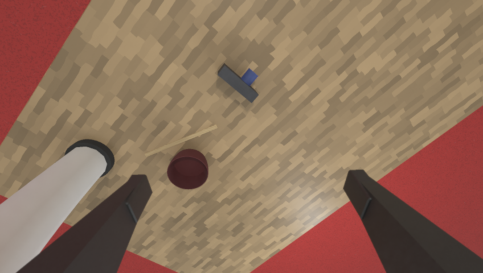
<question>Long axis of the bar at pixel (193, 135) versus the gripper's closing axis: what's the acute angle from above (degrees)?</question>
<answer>about 20°</answer>
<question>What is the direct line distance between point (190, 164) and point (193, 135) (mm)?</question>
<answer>about 77mm</answer>
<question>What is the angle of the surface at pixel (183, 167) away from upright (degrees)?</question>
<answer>about 90°</answer>
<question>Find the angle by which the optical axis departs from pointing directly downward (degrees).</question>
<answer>about 26°</answer>
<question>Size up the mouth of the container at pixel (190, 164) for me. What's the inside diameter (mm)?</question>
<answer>about 85mm</answer>
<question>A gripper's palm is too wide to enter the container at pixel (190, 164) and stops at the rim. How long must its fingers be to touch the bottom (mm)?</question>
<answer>about 40mm</answer>
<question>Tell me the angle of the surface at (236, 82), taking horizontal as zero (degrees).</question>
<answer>about 0°</answer>
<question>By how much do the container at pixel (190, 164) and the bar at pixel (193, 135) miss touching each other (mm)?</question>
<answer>about 18mm</answer>
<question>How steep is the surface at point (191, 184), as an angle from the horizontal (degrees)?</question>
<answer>about 85°</answer>
